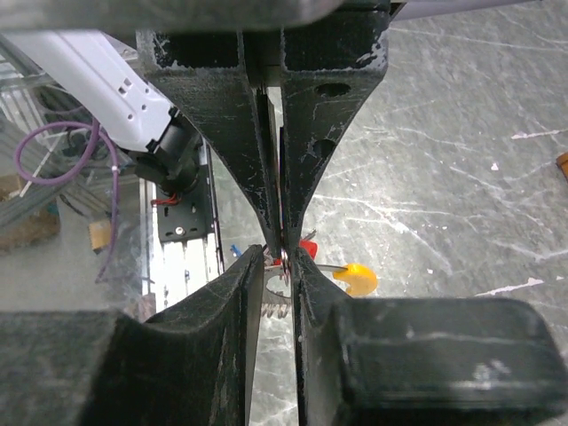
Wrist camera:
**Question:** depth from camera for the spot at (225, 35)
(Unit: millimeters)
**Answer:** Roughly 66 mm

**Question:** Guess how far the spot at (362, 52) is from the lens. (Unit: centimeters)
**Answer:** Roughly 6.7 cm

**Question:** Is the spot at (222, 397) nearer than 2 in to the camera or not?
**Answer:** No

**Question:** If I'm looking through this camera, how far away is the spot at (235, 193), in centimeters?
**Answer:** Roughly 53.2 cm

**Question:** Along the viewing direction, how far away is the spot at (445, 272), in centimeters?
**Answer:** Roughly 48.4 cm

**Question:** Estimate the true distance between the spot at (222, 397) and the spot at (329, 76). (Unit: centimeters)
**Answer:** Roughly 6.5 cm

